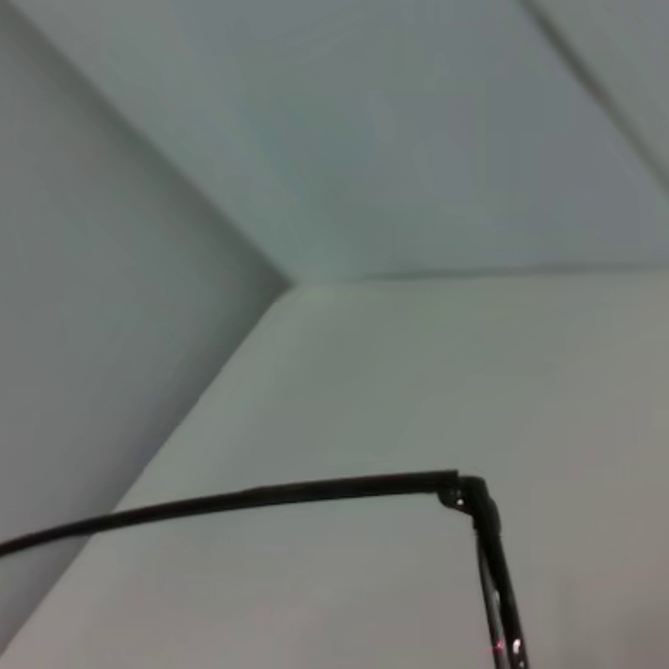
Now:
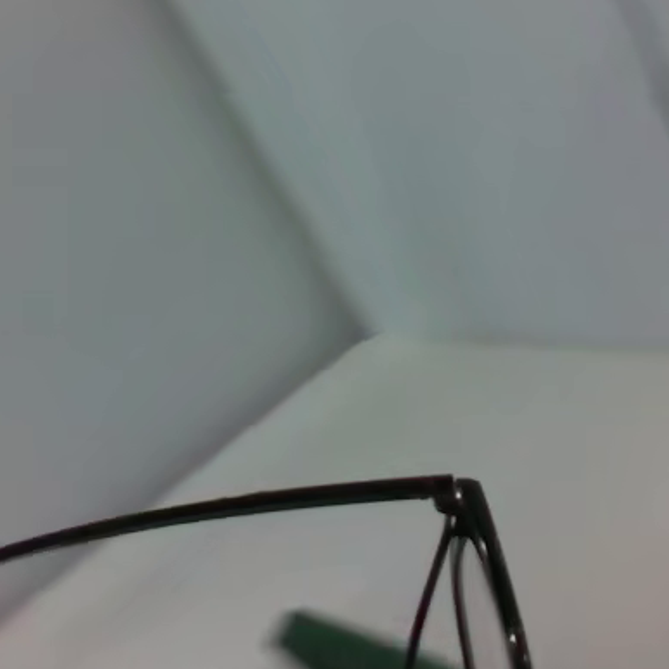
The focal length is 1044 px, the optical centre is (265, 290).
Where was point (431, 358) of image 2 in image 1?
[360, 299]
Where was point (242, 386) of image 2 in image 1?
[174, 366]
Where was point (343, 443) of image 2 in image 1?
[289, 413]
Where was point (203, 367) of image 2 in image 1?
[127, 358]
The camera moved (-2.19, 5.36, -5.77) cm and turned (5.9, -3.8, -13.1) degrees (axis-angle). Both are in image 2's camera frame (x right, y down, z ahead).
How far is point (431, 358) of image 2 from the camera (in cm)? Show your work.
In image 1: (360, 299)
Lens distortion: small
Corrected for the turn = (360, 299) rotated by (-5.9, 3.8, 13.1) degrees = (414, 436)
Disparity in y = 436 − 358 = 78 px
Pixels from centre = 436 − 290 = 146 px
Depth = (focal length × move down − pixels from centre × move ahead) / disparity = (1044 × 5.36 − 146 × (-5.77)) / 78 = (5595.84 − (-842.42)) / 78 = 6438.26 / 78 = 82.5 cm
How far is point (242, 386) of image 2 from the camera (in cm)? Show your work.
In image 1: (174, 366)
Lens distortion: small
Corrected for the turn = (174, 366) rotated by (-5.9, 3.8, 13.1) degrees = (215, 459)
Disparity in y = 459 − 386 = 73 px
Pixels from centre = 459 − 290 = 169 px
Depth = (focal length × move down − pixels from centre × move ahead) / disparity = (1044 × 5.36 − 169 × (-5.77)) / 73 = (5595.84 − (-975.13)) / 73 = 6570.97 / 73 = 90.0 cm
